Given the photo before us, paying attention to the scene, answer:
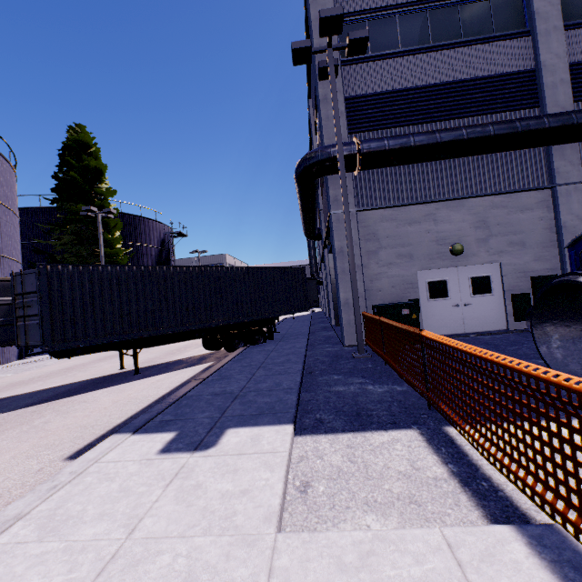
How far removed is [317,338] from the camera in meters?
14.0

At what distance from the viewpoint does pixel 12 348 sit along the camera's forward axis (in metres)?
16.6

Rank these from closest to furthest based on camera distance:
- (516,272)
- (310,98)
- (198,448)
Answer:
(198,448)
(516,272)
(310,98)

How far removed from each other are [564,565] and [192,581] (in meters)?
2.41

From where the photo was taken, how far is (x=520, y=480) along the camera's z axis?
2496mm

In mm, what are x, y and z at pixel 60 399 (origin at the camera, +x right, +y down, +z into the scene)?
(-6303, 2971, 7957)

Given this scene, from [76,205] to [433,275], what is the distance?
26.6 m

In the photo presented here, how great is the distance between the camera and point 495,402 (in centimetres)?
286

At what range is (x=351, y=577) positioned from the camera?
1887mm

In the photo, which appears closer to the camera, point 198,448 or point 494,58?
point 198,448

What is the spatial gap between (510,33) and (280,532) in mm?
16545

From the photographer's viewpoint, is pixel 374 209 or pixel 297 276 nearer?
pixel 374 209

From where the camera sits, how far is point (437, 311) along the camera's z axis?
35.9 feet

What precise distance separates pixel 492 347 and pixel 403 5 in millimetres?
12980

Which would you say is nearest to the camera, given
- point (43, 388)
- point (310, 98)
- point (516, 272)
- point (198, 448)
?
point (198, 448)

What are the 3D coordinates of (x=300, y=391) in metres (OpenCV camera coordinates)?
(0.20, 2.13, 6.17)

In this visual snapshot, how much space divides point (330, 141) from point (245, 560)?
469 inches

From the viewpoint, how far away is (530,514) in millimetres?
2428

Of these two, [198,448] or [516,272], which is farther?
[516,272]

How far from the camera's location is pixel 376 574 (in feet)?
6.22

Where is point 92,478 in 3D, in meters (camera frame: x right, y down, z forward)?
(-2.30, 2.17, 3.37)

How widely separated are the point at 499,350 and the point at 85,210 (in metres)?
25.4

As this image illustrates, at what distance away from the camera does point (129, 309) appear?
955 centimetres
